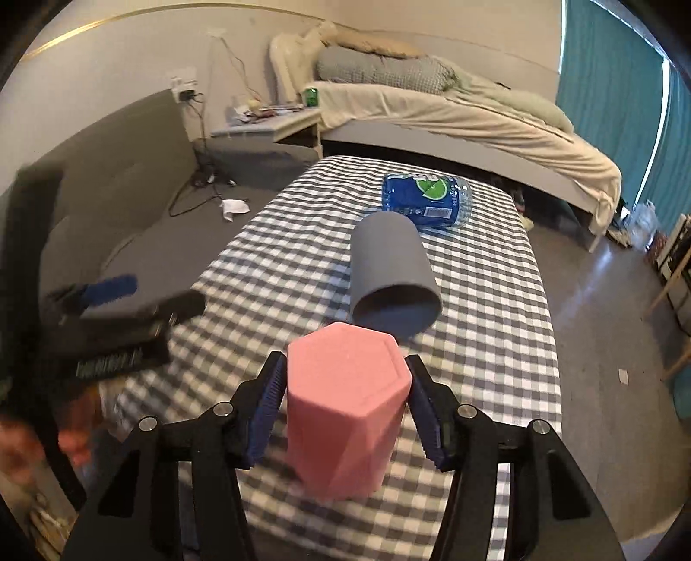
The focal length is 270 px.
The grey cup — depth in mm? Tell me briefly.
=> Along the camera's viewing axis, the grey cup is 178 mm out.
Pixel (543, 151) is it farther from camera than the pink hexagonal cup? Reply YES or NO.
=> YES
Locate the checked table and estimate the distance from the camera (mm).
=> (496, 344), 215 mm
